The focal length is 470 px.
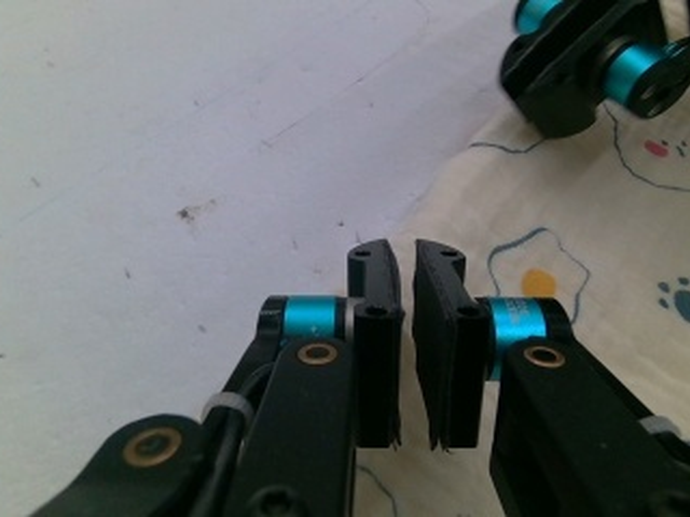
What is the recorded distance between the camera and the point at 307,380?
0.063 m

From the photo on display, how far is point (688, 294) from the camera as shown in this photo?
0.447 feet

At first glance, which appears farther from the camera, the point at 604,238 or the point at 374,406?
the point at 604,238

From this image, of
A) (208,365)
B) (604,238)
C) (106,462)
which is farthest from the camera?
(604,238)

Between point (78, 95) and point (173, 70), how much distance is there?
40 mm

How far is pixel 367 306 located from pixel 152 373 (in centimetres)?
7.9

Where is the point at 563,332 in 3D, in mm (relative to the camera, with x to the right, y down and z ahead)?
(36, 12, 76)

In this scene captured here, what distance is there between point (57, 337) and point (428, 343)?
0.354 ft

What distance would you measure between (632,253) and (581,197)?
0.085ft

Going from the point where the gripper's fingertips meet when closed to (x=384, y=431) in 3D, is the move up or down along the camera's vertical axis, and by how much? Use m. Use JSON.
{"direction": "down", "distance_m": 0.023}

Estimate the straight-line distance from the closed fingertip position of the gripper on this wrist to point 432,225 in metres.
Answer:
0.037

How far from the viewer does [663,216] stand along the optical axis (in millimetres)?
154

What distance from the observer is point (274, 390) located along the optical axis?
61 mm

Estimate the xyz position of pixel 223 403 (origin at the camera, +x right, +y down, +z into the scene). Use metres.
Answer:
(-0.017, 0.020, 0.066)

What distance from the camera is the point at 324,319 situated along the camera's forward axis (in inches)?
3.18

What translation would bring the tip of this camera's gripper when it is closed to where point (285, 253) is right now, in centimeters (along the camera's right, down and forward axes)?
(-3.1, -0.9, 3.7)

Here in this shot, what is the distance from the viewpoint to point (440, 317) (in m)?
0.079

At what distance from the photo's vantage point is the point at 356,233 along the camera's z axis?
0.509ft

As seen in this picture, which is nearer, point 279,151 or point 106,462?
point 106,462

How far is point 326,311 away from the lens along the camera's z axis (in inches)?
3.22

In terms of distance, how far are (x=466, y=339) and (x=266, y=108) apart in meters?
0.146

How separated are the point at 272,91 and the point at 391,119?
0.170 ft

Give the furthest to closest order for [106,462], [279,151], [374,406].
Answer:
[279,151] → [374,406] → [106,462]

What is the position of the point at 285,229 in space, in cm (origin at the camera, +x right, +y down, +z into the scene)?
(-2.0, -1.0, 15.6)

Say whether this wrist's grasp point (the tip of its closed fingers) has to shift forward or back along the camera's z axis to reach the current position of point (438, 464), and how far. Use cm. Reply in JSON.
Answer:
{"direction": "back", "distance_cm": 1.9}

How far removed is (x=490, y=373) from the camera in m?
0.077

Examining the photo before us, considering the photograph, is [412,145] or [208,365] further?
[412,145]
